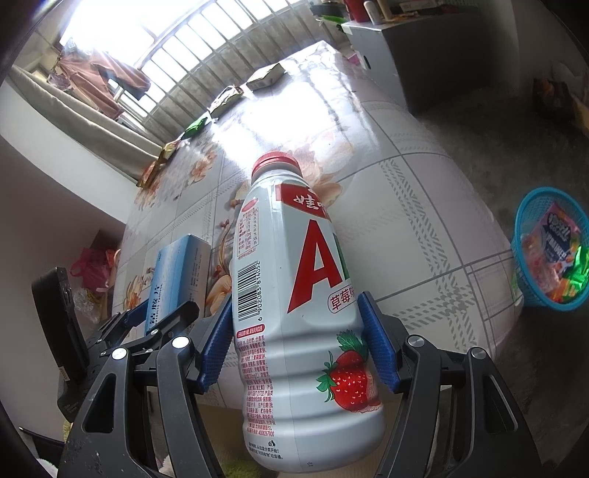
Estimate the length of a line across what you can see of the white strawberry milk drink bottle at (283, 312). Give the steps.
Real span ≈ 5.3 cm
Edges: (232, 317), (357, 305)
Span in pixels = √((357 − 232)² + (317 − 305)²) = 126 px
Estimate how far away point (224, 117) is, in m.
0.409
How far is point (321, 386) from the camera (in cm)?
6.9
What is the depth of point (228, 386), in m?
0.151
